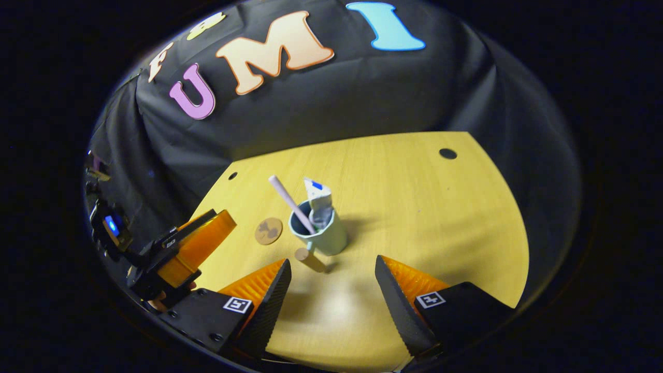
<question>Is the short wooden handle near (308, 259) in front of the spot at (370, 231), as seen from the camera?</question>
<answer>Yes</answer>
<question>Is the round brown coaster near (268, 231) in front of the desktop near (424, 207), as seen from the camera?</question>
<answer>No</answer>
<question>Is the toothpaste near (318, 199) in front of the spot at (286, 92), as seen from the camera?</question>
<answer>Yes</answer>
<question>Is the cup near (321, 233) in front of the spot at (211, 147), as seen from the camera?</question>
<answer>Yes</answer>
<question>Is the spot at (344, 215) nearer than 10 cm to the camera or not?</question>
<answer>No</answer>
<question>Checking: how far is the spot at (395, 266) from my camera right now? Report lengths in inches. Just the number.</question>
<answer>5</answer>
